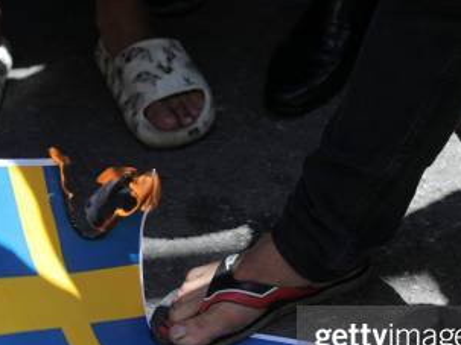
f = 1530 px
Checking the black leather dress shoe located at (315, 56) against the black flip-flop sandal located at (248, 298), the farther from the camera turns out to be the black leather dress shoe.
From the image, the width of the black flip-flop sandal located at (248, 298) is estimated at 0.09 m.
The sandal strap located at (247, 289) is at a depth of 1.75 m.
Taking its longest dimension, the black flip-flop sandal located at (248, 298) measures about 0.26 m.
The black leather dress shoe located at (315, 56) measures 0.10 m across.
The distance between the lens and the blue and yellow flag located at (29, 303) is 1.63 m.
